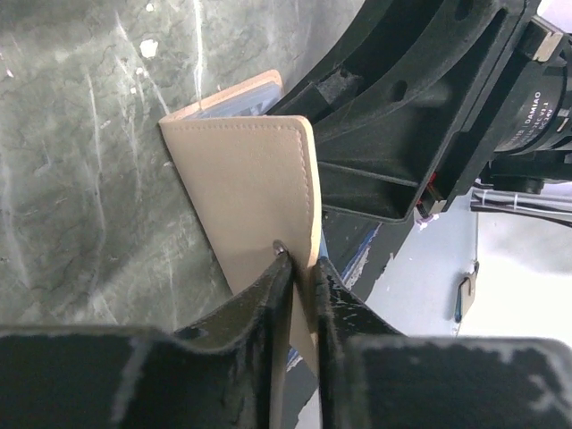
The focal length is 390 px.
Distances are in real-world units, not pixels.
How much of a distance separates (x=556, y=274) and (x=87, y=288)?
3.564 ft

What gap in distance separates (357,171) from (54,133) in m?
0.112

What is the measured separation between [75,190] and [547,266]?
1085 mm

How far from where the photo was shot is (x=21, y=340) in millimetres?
36

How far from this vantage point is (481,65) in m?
0.125

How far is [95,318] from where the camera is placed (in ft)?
0.507

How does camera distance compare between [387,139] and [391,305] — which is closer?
[387,139]

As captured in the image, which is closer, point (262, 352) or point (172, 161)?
point (262, 352)

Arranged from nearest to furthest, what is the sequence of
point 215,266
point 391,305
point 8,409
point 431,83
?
point 8,409, point 431,83, point 215,266, point 391,305

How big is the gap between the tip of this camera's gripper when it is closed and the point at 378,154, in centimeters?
5.8

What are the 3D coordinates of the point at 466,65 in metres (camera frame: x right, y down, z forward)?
(0.063, -0.052, 0.130)

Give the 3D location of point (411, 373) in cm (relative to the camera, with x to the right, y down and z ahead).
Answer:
(1.0, 1.3, 3.1)

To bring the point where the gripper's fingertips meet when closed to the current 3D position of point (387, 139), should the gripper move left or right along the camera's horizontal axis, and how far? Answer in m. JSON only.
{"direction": "right", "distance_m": 0.036}

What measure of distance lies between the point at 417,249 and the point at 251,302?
1.358 feet

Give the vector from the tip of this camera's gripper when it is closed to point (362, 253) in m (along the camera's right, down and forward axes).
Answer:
(0.060, 0.015, 0.182)

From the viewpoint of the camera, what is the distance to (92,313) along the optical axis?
0.503 ft

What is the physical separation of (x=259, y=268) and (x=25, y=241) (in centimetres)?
8.3

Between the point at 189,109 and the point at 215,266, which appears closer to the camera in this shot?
the point at 189,109

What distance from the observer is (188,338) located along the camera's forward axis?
75 millimetres

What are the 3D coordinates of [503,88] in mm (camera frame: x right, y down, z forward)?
(80, -46, 135)

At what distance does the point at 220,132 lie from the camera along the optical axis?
14.0 cm

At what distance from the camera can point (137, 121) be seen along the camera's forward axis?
158mm

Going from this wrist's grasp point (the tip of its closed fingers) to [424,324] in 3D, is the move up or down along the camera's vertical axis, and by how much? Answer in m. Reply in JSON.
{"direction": "down", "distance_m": 0.143}

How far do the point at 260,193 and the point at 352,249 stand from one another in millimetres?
196

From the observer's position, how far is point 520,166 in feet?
1.094

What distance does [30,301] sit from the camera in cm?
13.6

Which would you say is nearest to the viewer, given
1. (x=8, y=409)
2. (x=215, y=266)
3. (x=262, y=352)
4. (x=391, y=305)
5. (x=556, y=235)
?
(x=8, y=409)
